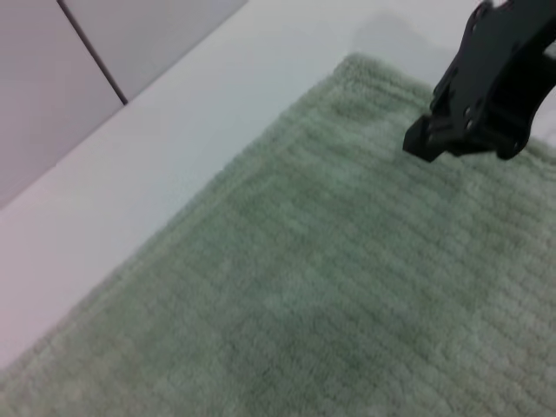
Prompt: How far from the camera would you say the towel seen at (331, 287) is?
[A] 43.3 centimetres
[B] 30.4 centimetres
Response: B

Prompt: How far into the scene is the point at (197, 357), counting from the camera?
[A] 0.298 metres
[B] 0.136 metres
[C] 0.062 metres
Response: A

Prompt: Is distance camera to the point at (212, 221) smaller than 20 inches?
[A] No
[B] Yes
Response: B

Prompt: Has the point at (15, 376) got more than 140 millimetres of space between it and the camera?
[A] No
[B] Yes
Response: B

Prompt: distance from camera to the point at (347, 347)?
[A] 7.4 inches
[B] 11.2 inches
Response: B

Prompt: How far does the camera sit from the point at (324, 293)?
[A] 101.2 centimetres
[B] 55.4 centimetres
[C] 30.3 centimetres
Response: C

